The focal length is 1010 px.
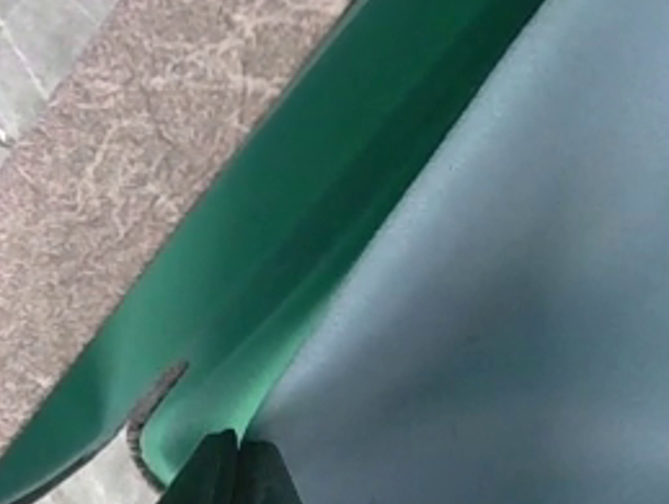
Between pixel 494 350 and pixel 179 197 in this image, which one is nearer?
pixel 179 197

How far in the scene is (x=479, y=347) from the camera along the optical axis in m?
0.15

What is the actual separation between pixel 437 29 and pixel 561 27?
24 mm

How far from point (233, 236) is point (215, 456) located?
3.5cm

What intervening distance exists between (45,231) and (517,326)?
0.259 feet

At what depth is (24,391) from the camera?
0.300 ft

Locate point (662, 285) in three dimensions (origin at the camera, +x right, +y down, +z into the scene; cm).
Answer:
(4.6, 0.5, 14.5)

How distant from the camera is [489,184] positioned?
0.476ft

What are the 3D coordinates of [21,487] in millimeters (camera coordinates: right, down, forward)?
(-34, 26, 107)

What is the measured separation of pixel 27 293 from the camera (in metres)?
0.09

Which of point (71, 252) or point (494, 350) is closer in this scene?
point (71, 252)

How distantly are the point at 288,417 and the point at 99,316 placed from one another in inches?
2.63

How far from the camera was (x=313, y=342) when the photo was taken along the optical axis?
150mm

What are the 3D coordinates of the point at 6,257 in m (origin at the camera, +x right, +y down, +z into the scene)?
(-0.030, 0.001, 0.091)

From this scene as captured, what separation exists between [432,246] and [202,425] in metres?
0.05

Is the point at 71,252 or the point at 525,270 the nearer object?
the point at 71,252

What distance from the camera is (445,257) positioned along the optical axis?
0.482 feet

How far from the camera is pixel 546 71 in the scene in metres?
0.14

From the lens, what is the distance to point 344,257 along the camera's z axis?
14.7 centimetres

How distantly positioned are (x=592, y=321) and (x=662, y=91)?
0.03m

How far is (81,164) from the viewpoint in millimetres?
89
